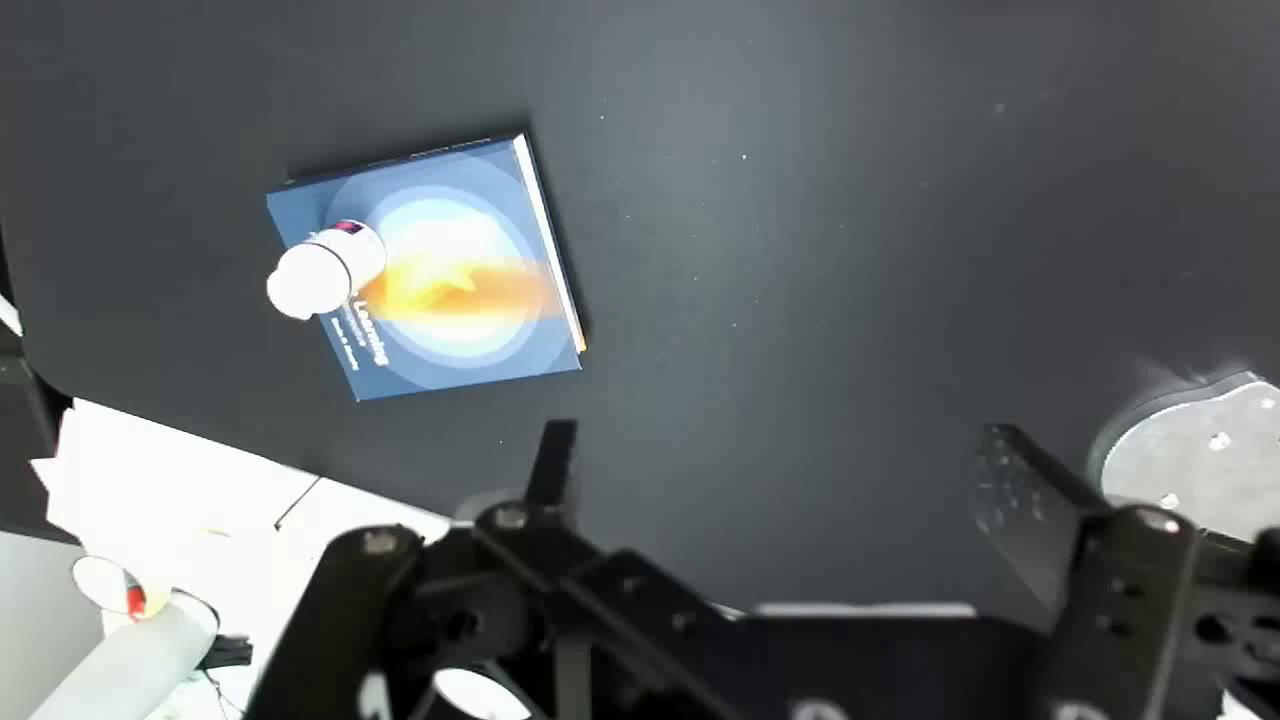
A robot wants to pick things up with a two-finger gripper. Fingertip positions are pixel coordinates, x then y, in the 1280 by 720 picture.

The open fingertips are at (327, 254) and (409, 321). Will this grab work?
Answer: No

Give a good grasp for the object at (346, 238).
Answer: [[287, 236], [349, 314]]

